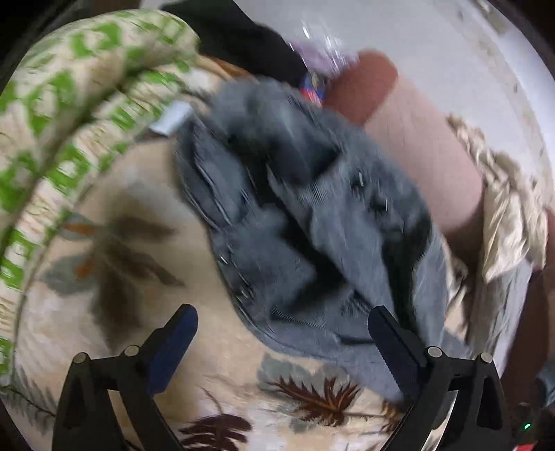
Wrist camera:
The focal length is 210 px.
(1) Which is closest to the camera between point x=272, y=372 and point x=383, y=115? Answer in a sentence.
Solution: Looking at point x=272, y=372 and point x=383, y=115, the camera sits closer to point x=272, y=372.
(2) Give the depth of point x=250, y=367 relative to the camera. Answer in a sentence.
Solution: In this image, the depth of point x=250, y=367 is roughly 6.2 inches.
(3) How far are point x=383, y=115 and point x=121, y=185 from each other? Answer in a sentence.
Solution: Point x=121, y=185 lies at a distance from point x=383, y=115 of about 18.9 inches.
